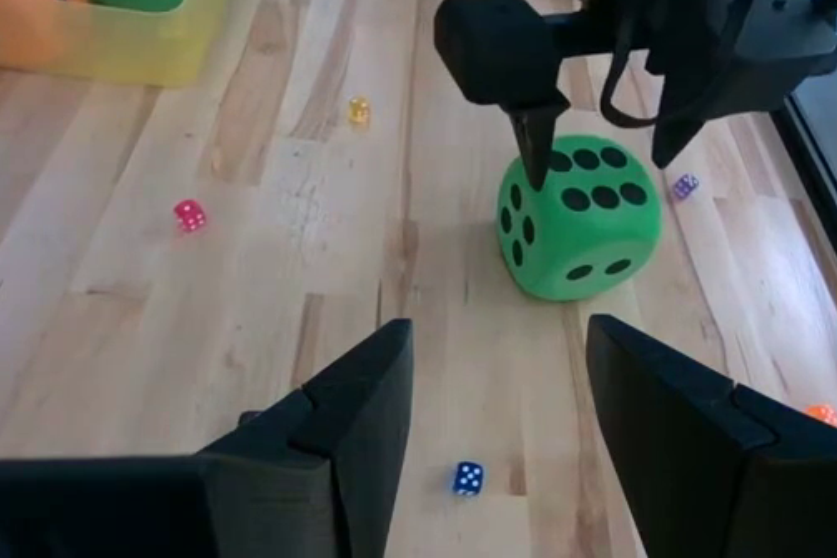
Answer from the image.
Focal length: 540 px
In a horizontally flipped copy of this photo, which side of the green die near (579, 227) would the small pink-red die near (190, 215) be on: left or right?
right

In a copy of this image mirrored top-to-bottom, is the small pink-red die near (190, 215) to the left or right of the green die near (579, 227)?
left

